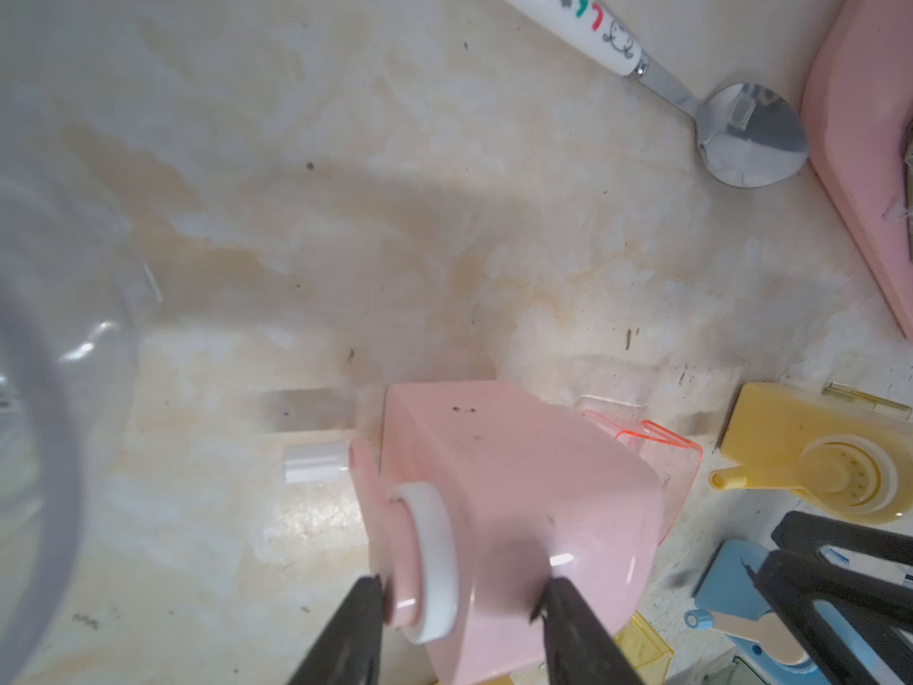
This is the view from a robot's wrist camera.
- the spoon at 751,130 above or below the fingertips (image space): above
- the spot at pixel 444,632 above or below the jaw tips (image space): below
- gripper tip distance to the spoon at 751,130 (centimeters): 20.3
